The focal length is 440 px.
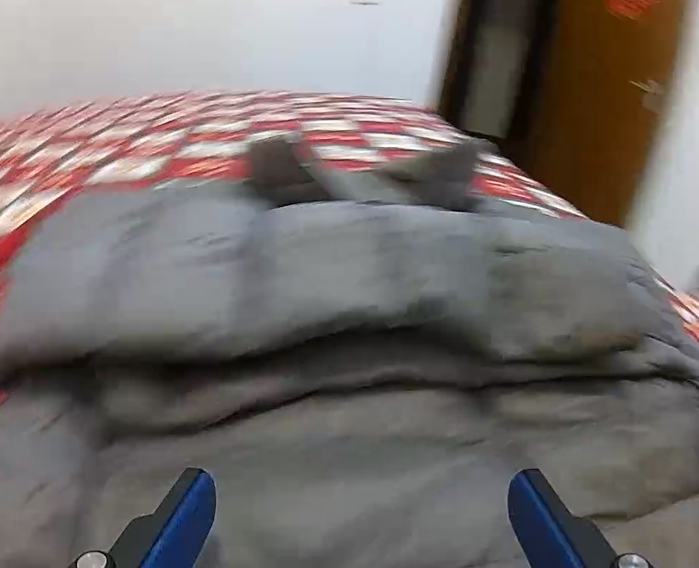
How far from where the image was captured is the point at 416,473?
146 millimetres

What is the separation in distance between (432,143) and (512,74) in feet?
9.15

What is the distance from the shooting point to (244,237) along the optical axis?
20.7 cm

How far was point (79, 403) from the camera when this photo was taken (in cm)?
14.9

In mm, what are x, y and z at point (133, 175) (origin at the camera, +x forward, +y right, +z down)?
(444, -242, -130)

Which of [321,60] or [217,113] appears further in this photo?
[321,60]

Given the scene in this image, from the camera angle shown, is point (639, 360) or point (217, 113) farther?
point (217, 113)

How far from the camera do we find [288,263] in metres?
0.19

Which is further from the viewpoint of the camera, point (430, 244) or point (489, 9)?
point (489, 9)

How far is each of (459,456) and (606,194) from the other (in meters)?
2.33

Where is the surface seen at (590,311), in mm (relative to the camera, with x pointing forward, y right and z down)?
(192, 118, 10)

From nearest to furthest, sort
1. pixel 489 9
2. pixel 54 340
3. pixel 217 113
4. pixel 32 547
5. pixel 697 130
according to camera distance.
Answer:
pixel 32 547 → pixel 54 340 → pixel 217 113 → pixel 697 130 → pixel 489 9

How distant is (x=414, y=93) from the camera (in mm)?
2037

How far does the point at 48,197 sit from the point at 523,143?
114.27 inches

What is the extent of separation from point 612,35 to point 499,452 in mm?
2623

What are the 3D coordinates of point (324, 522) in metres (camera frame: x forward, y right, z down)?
(0.126, -0.009, 0.076)

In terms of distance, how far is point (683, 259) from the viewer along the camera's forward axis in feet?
5.16

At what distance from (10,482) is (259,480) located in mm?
96

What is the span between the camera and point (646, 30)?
1.57 meters

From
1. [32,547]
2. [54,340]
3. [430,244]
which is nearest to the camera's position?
[32,547]

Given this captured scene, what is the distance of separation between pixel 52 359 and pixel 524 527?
183 millimetres

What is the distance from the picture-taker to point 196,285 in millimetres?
178

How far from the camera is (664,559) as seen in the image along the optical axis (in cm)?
11.0
